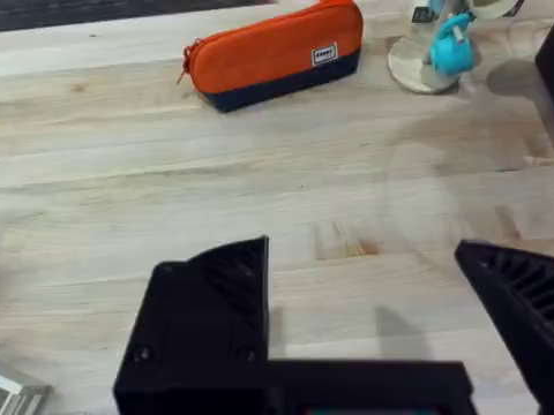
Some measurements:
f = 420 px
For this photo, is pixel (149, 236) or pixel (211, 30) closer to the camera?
Pixel (149, 236).
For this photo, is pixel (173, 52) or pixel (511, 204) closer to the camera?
Pixel (511, 204).
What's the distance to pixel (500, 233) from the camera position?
Approximately 50 cm.
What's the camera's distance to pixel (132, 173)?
Approximately 55 cm.
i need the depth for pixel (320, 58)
Approximately 55 cm.
